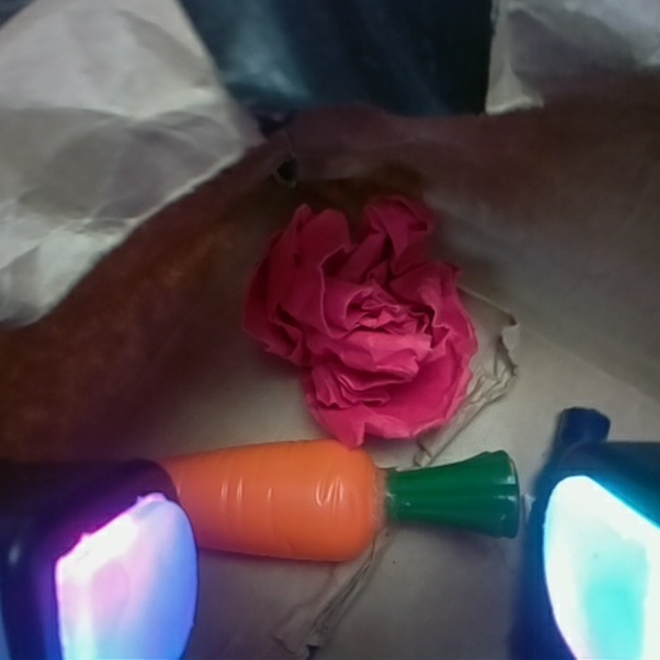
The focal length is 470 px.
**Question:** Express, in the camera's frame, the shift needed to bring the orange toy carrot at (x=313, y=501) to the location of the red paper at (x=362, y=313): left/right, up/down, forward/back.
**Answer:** Right 11 mm, up 43 mm, back 6 mm

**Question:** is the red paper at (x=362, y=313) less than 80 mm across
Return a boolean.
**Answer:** True

